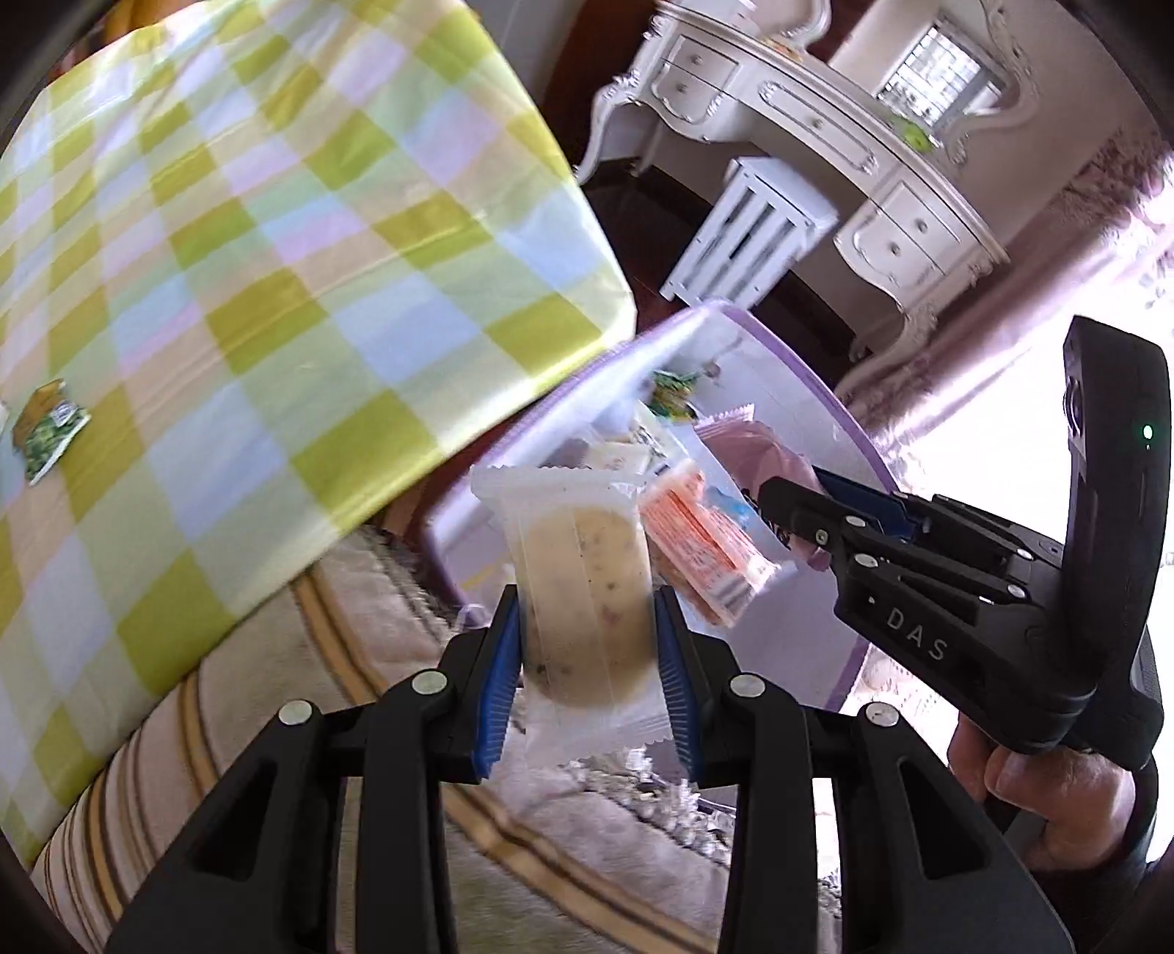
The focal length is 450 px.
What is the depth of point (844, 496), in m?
0.168
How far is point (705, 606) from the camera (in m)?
0.274
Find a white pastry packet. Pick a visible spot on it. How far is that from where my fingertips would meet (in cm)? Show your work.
Where the fingertips would meet: at (587, 606), depth ≈ 13.1 cm
White pastry packet: at (572, 528), depth ≈ 12.0 cm
Ahead = object depth - fingertip depth = 12.0 - 13.1 = -1.1 cm
Right of the fingertips ≈ -0.4 cm
Down from the fingertips ≈ -2.4 cm
Straight-line distance = sqrt(ahead^2 + right^2 + down^2) = sqrt((-1.1)^2 + (-0.4)^2 + (-2.4)^2) = 2.7 cm
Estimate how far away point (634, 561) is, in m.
0.120
